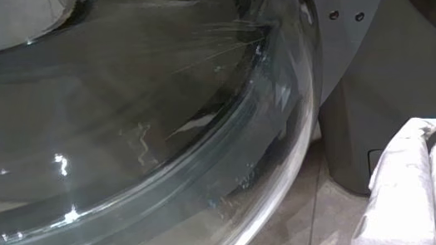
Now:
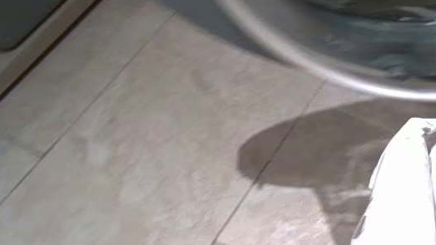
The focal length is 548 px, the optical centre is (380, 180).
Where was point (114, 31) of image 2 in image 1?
out of view
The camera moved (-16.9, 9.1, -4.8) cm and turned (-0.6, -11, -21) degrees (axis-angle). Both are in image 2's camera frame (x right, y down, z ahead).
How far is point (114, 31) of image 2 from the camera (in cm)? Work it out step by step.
Match in image 1: out of view, so can't triangulate
Depth by eye: about 100.3 cm
